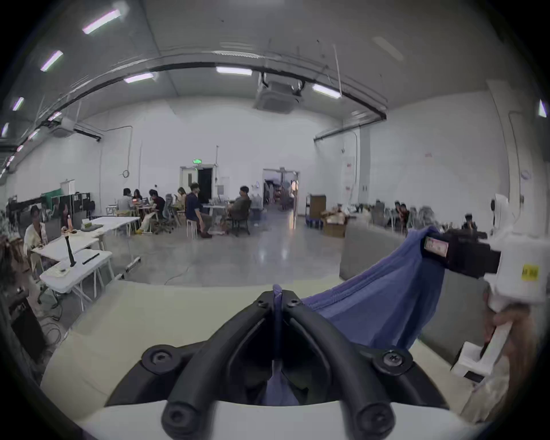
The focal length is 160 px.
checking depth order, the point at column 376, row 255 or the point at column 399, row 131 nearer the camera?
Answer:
point at column 376, row 255
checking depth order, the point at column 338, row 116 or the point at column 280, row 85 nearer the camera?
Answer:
point at column 280, row 85
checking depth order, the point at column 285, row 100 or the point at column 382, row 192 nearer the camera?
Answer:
point at column 285, row 100
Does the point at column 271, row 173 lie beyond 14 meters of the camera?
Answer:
no
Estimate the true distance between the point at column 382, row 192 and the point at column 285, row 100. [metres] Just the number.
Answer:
5.8
